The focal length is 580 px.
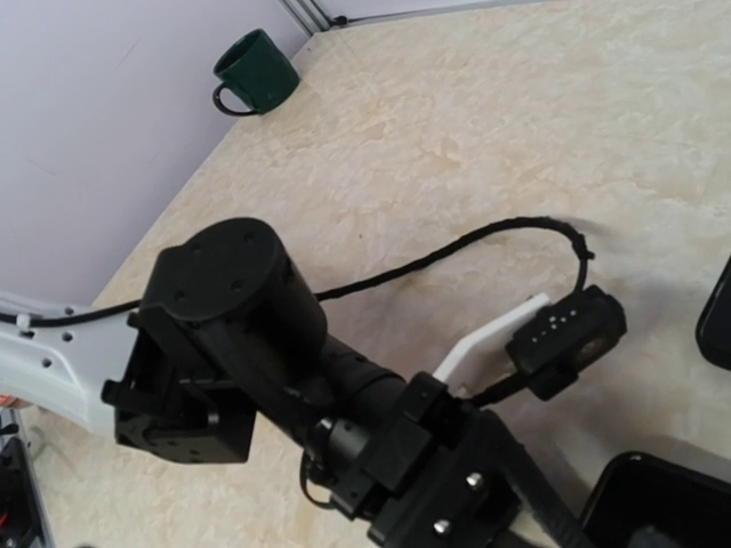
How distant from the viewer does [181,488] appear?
0.430 m

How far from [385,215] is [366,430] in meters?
0.262

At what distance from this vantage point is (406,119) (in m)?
0.549

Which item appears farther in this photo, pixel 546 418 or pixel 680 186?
pixel 680 186

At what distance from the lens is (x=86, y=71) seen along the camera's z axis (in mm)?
725

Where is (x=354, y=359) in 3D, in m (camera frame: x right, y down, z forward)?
(-0.003, 0.041, 0.282)

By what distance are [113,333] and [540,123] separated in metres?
0.335

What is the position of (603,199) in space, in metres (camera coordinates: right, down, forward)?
(0.155, -0.048, 0.352)

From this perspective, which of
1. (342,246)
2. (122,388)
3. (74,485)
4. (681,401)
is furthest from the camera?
(74,485)

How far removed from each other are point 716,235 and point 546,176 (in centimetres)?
13.2

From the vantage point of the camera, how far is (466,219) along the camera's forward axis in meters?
0.417

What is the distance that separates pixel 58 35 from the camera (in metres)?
0.691

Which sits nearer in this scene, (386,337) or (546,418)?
(546,418)

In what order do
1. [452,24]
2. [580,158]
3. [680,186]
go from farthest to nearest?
1. [452,24]
2. [580,158]
3. [680,186]

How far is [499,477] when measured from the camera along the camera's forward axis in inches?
8.21

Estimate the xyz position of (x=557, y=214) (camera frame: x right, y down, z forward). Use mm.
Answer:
(129, -40, 369)

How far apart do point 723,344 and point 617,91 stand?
0.748 feet

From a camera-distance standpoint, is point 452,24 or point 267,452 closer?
point 267,452

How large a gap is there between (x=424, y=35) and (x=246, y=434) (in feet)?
1.665

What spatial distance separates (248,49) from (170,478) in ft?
1.898

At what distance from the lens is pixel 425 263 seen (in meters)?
0.416

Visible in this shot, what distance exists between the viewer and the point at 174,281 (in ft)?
0.784

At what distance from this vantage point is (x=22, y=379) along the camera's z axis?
279 millimetres
